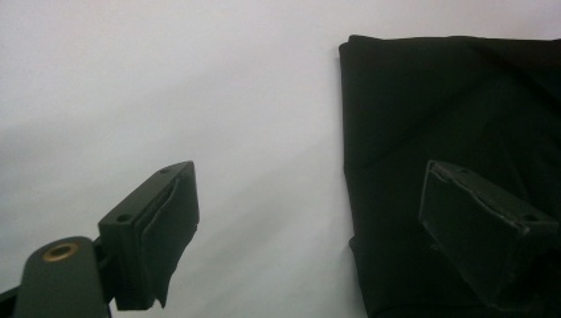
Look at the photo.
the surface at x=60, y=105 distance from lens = 16.3 cm
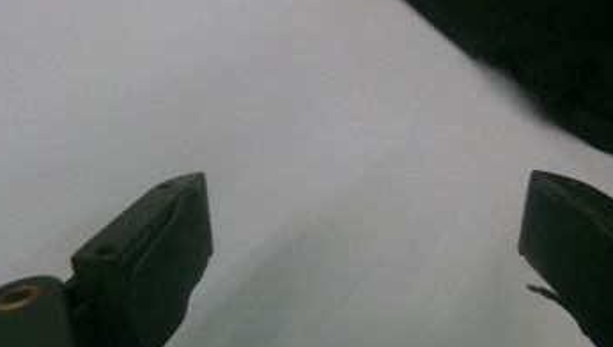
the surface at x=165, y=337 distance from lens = 7.5 cm
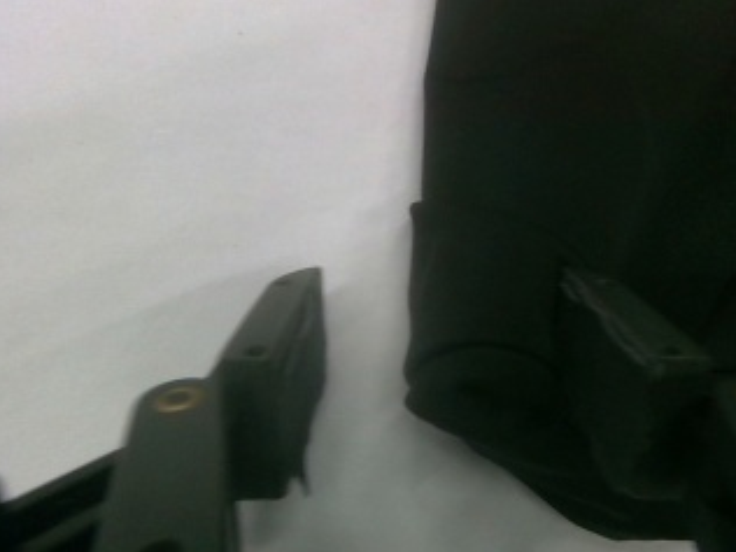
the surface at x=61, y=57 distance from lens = 12.5 cm
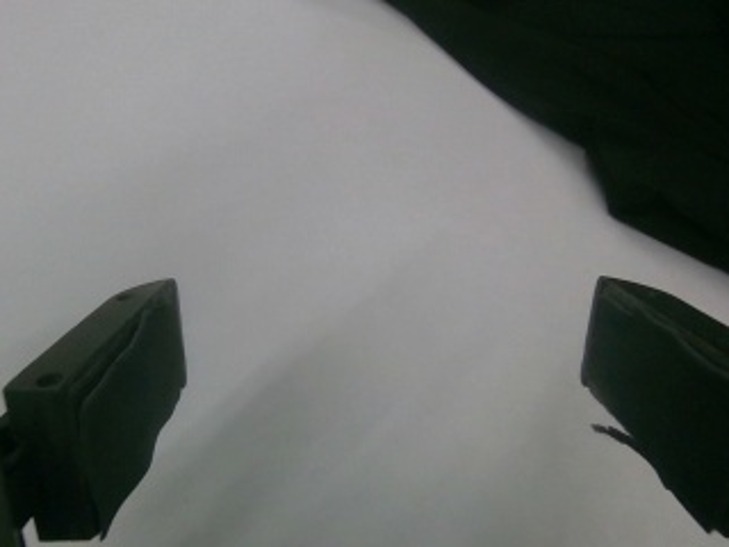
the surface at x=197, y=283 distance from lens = 14.9 cm
